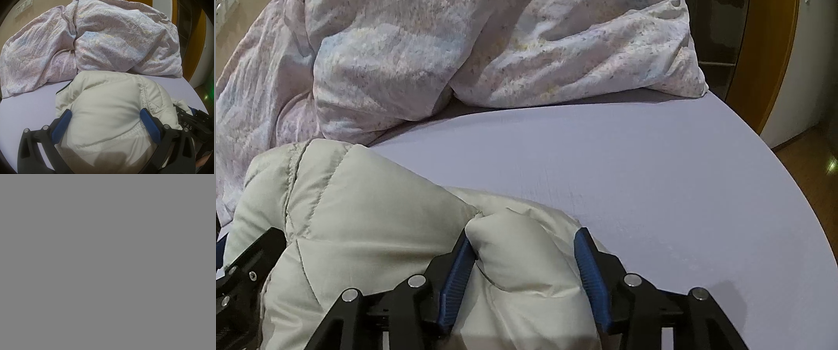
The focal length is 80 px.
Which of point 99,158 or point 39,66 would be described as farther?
point 39,66

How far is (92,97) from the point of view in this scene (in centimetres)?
10.8

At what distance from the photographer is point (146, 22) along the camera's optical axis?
210mm

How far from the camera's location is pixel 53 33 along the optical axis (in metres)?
0.203

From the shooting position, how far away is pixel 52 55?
0.234 meters

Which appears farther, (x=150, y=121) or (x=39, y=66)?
(x=39, y=66)

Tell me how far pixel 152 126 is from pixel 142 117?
0.027 meters

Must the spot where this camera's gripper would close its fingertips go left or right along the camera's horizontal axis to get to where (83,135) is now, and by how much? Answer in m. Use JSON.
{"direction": "left", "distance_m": 0.027}

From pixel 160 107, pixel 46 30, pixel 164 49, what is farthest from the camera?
pixel 164 49

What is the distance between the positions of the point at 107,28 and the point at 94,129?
0.989ft

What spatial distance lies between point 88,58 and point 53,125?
9.11 inches

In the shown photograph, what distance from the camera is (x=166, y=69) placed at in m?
0.307

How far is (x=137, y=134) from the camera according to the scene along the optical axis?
89 mm

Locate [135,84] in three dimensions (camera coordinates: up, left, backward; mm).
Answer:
(4, -44, -119)

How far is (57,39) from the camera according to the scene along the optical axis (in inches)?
8.27

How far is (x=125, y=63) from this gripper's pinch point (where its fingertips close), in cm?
20.5

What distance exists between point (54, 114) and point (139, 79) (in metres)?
0.209

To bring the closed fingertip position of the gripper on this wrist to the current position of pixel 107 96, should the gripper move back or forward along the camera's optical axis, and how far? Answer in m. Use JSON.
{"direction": "back", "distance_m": 0.024}

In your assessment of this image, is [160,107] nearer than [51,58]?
Yes

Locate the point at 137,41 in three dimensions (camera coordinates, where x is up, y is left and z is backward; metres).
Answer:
(0.162, -0.109, -0.242)

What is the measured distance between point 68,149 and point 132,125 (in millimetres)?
92

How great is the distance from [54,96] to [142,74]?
1.144ft

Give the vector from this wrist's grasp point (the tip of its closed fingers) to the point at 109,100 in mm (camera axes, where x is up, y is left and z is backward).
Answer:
(18, -4, 27)

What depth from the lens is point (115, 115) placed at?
0.097 metres

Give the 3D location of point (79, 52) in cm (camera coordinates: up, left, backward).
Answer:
(11.9, 9.2, -25.1)

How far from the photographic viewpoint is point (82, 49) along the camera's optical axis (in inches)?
9.69

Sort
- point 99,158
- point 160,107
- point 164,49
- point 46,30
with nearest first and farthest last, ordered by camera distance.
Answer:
point 99,158 → point 160,107 → point 46,30 → point 164,49
